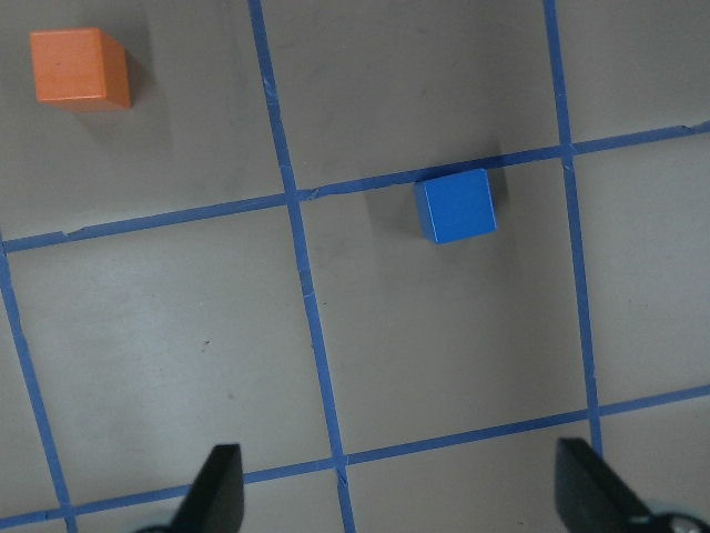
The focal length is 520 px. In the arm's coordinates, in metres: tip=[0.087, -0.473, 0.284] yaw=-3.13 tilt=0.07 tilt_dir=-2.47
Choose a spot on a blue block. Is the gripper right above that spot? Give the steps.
Blue block: pixel (455, 202)
Going straight down, the gripper lands at: (353, 310)
Error right in the picture ≈ 0.077 m
Error up in the picture ≈ 0.089 m
Picture right, in the arm's axes = (cos(yaw), sin(yaw)) = (cos(-3.13), sin(-3.13)) = (-1.000, -0.012)
Picture up, in the arm's axes = (-sin(yaw), cos(yaw)) = (0.012, -1.000)
Move = error right * picture right + error up * picture up = 0.077 * (-1.000, -0.012) + 0.089 * (0.012, -1.000) = (-0.076, -0.090) m
Goal = tip + move = (0.087, -0.473) + (-0.076, -0.090) = (0.011, -0.563) m
Length of the move = sqrt((-0.076)^2 + (-0.090)^2) = 0.118 m
Lined up (within 0.02 m)? 0.118 >= 0.02, so no
